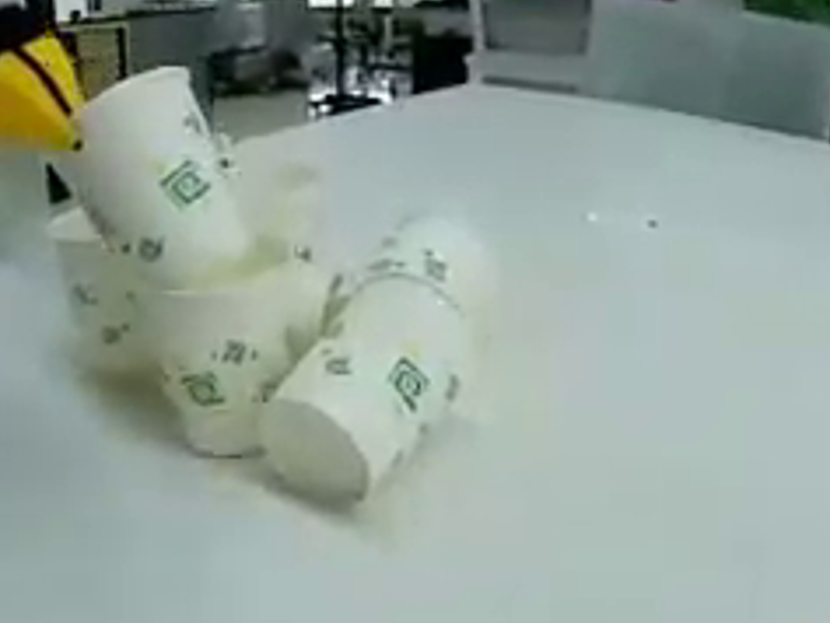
(1) What's the real length of the white paper cup @ <145, 173>, longest dimension?
Solution: 0.081 meters
(2) How far is the white paper cup @ <145, 173> from where the picture was taken?
Solution: 0.267 meters
(3) Can I get the width of the white paper cup @ <145, 173>?
Solution: 0.055 meters
